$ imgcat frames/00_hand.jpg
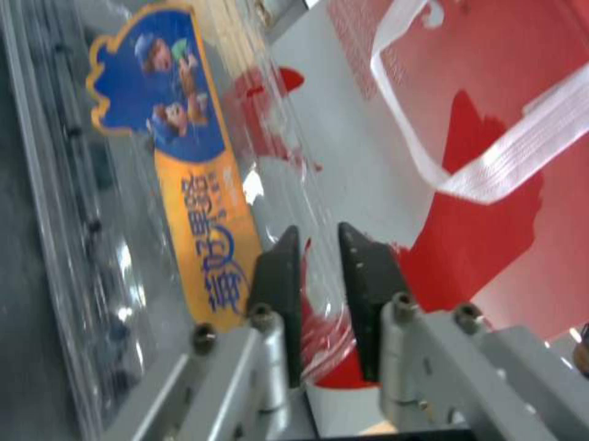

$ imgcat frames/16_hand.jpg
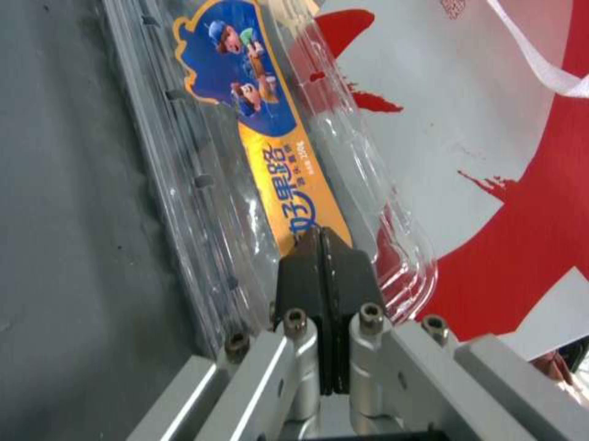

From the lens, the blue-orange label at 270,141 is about 155 mm away.
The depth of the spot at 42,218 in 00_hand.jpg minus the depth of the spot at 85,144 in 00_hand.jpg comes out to -32 mm.
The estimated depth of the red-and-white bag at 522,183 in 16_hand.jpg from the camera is 193 mm.
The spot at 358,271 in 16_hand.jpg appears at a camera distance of 114 mm.
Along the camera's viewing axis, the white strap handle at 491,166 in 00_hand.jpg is 166 mm out.
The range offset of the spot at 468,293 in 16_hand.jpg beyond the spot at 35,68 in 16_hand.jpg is 95 mm.
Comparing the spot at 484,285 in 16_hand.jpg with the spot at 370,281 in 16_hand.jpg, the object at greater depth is the spot at 484,285 in 16_hand.jpg.
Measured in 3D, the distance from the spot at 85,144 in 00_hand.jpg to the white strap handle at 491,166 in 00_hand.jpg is 228 mm.
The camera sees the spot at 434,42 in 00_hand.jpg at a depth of 222 mm.
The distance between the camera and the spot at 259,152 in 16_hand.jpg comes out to 151 mm.
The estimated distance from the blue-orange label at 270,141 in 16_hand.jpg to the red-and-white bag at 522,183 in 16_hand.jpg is 166 mm.
